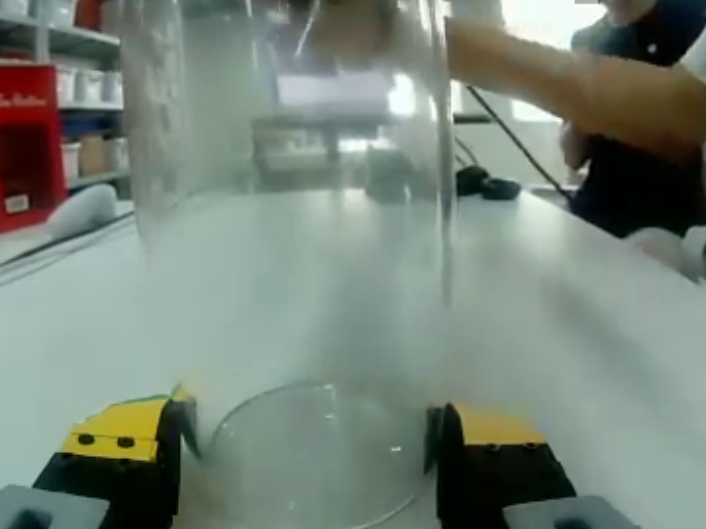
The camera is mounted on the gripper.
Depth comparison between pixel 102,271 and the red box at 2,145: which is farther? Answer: the red box at 2,145
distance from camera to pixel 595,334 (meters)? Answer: about 0.182 m
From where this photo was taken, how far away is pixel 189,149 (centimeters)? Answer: about 7.1 cm
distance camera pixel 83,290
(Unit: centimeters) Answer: about 26.4 cm
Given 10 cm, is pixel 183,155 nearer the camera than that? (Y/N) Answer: Y
